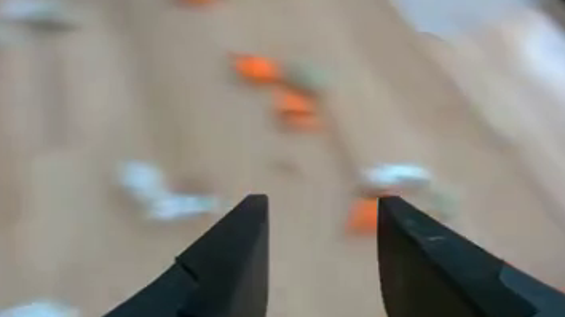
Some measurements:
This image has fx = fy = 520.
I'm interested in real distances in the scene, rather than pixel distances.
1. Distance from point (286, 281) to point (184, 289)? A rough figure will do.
0.26 metres
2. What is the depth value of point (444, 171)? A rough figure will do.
0.35 metres
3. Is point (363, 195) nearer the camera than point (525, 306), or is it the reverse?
Point (525, 306)
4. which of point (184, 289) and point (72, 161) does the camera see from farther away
Point (72, 161)
